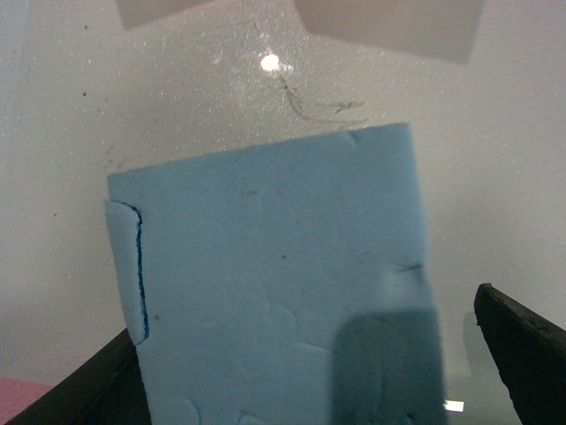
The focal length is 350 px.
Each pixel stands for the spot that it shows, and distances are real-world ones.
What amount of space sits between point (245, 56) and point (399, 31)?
0.06 meters

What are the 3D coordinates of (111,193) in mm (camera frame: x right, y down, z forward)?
(-35, -5, 71)

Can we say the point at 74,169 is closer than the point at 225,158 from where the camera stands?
No

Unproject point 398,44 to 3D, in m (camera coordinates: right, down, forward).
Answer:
(0.041, -0.062, 0.126)

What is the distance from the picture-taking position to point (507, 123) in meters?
0.12

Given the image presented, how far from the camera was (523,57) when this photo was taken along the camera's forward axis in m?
0.12

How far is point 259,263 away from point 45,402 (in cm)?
4.6

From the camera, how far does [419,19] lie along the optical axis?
0.12m

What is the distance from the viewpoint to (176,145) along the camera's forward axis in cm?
13.4

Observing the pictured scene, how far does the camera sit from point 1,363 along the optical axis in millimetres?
138

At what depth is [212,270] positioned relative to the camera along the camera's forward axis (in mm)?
66

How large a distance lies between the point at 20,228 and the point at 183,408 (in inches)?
4.68

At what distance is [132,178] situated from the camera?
7.0 cm

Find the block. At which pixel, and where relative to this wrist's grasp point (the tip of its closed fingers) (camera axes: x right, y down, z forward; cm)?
[274, 293], offset (-1.0, -0.9, -3.6)

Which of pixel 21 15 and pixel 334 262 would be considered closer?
pixel 334 262

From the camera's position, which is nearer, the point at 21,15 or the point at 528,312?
the point at 528,312

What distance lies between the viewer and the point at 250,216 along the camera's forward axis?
6.5cm
